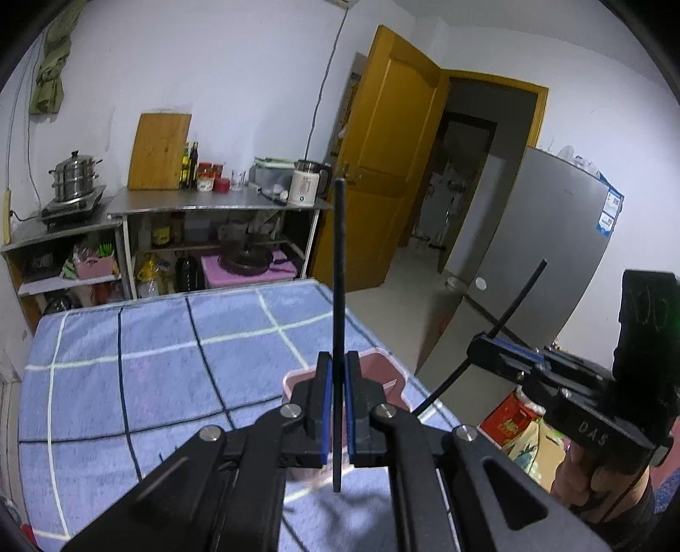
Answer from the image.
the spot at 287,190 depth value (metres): 1.415
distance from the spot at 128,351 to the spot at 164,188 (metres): 1.166
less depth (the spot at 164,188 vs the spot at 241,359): spot at 241,359
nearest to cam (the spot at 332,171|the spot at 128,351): spot at 128,351
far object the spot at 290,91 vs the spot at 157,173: spot at 290,91
